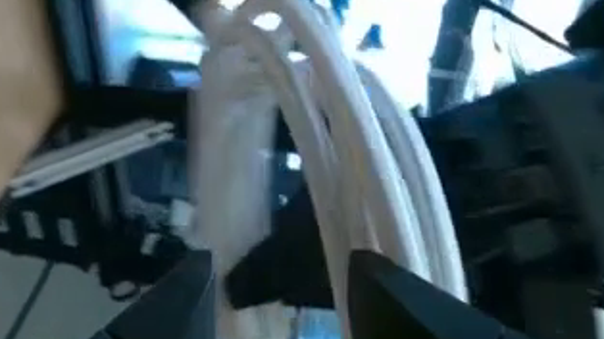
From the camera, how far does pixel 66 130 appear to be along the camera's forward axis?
546mm

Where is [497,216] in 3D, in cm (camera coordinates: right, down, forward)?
(5.7, 1.4, 19.2)

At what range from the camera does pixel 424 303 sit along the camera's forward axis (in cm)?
8.6

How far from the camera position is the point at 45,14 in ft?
1.62

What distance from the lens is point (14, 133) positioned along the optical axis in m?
0.48

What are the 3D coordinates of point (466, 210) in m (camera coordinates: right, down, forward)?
(0.048, 0.012, 0.193)

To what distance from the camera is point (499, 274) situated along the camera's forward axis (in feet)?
0.66

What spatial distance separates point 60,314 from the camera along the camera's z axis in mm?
2628

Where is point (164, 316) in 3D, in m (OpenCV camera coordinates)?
(-0.017, 0.019, 0.077)

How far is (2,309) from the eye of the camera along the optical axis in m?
2.09

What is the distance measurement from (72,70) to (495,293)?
1.528ft

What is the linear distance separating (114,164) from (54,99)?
136 mm

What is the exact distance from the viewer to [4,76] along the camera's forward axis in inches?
17.63

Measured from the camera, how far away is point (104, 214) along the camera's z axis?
0.69 metres

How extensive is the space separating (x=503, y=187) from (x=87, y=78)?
1.533 ft

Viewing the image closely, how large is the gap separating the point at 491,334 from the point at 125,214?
681 millimetres
